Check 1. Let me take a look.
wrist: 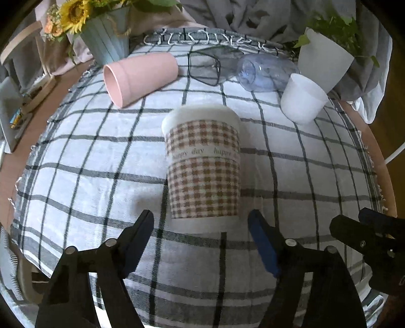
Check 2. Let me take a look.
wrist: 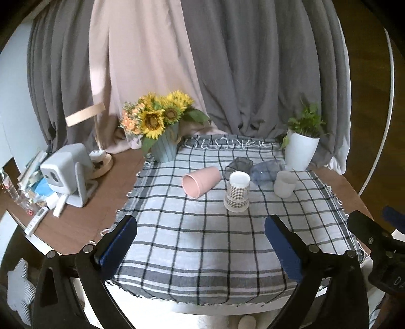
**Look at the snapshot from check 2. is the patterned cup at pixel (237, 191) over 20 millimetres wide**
Yes

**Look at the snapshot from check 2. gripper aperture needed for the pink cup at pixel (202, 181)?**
68 millimetres

